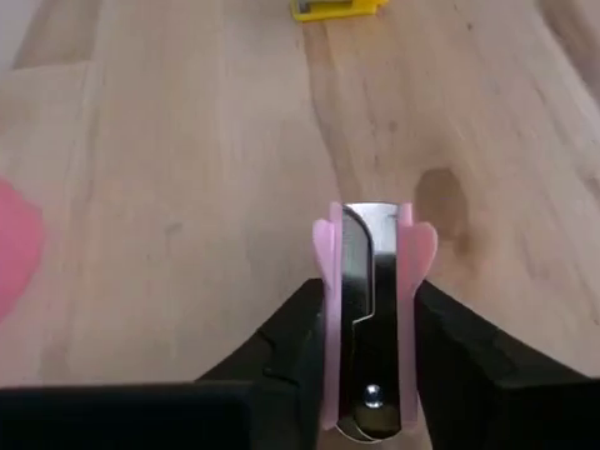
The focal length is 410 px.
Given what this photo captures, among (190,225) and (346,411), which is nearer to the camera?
(346,411)

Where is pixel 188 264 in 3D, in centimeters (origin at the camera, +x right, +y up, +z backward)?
(-3.0, -1.1, -11.3)

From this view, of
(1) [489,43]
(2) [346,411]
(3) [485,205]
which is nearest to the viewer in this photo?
(2) [346,411]

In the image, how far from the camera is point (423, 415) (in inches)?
3.65

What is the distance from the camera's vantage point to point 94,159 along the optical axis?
13.7cm

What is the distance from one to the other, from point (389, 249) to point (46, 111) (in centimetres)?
13.1

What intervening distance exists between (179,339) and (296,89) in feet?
0.299

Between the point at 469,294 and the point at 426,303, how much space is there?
2.6 centimetres

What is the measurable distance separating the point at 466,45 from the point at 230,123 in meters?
0.091

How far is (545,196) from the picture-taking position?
0.115 meters

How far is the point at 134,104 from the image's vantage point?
5.77 inches

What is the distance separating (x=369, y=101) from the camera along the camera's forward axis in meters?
0.137

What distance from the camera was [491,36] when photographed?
0.146 meters

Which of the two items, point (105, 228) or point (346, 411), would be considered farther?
point (105, 228)

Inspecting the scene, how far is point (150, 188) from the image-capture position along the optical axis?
130mm

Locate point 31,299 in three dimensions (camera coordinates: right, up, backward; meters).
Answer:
(-0.070, -0.019, -0.110)

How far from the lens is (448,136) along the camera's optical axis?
0.128 m
